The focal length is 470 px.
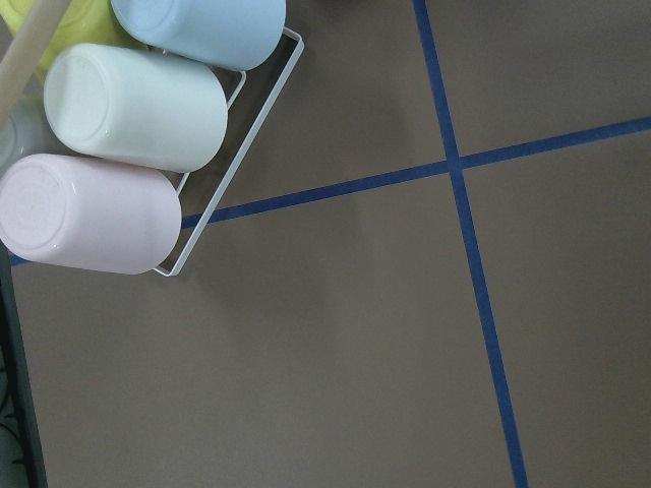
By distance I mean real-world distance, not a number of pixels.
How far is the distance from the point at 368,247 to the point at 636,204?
0.683 ft

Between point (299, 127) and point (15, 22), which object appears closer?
point (15, 22)

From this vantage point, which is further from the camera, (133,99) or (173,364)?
(173,364)

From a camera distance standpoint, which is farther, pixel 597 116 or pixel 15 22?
pixel 597 116

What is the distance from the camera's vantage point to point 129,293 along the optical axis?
1.366ft

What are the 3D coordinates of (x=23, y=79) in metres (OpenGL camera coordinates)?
(-0.159, 0.088, -0.247)

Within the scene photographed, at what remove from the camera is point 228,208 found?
0.405m

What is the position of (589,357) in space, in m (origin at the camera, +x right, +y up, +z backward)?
(0.204, -0.086, -0.365)

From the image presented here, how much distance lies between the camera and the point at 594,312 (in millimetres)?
365

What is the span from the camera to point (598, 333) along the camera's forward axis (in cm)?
36.4

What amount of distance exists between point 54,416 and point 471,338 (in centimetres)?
37.3

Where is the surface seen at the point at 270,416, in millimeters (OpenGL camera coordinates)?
(-47, -144, -398)

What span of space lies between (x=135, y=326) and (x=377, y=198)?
238mm

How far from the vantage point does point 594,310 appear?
36.5cm

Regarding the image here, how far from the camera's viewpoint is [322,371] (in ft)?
1.288

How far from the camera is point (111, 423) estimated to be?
0.416 m

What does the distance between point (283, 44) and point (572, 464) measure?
41.0 centimetres

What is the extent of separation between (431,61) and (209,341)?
29.9 centimetres

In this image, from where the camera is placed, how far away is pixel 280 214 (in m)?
0.400

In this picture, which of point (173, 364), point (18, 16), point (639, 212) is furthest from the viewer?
point (173, 364)

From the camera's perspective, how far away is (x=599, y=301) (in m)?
0.365

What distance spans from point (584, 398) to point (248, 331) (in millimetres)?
272

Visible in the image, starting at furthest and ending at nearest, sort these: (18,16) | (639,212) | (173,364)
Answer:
(173,364) > (639,212) > (18,16)
